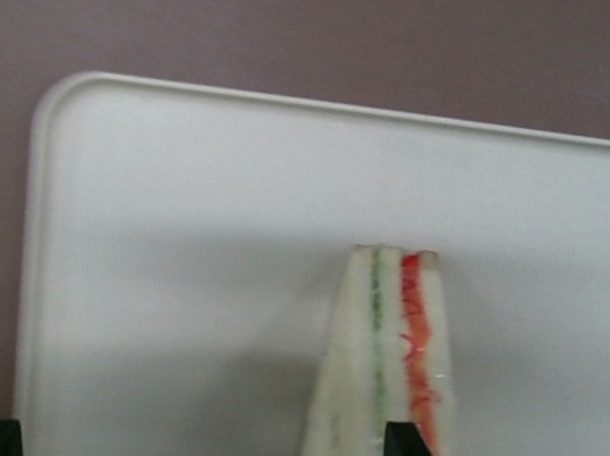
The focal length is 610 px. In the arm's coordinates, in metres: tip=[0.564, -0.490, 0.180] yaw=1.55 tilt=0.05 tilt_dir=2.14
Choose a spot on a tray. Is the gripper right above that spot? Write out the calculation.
Tray: at (198, 215)
Spot straight below the gripper: (215, 282)
Offset right in the image ≈ -0.009 m
Offset up in the image ≈ 0.038 m
Image right, in the arm's axes = (cos(yaw), sin(yaw)) = (cos(1.55), sin(1.55)) = (0.021, 1.000)
Image up, in the arm's axes = (-sin(yaw), cos(yaw)) = (-1.000, 0.021)
Move = offset right × image right + offset up × image up = -0.009 × (0.021, 1.000) + 0.038 × (-1.000, 0.021) = (-0.038, -0.008) m
Goal = tip + move = (0.564, -0.490) + (-0.038, -0.008) = (0.526, -0.498) m
Length of the move = √((-0.038)² + (-0.008)²) = 0.039 m
Lined up (within 0.02 m)? 0.039 ≥ 0.02, so no
